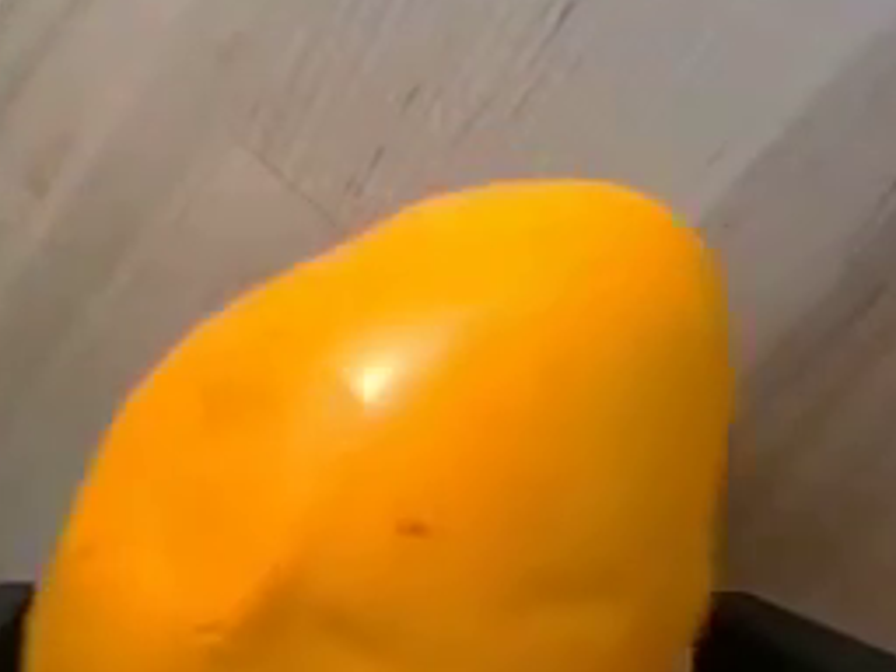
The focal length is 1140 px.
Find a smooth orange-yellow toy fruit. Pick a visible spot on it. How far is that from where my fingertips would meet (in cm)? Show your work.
Where the fingertips would meet: pixel (392, 645), depth ≈ 11.0 cm
Smooth orange-yellow toy fruit: pixel (369, 610), depth ≈ 7.9 cm
Ahead = object depth - fingertip depth = 7.9 - 11.0 = -3.1 cm
Right of the fingertips ≈ -0.4 cm
Down from the fingertips ≈ -0.8 cm
Distance = sqrt(ahead^2 + right^2 + down^2) = sqrt((-3.1)^2 + (-0.4)^2 + (-0.8)^2) = 3.2 cm
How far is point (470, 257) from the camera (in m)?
0.084
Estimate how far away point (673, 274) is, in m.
0.087
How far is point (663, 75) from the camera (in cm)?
11.2
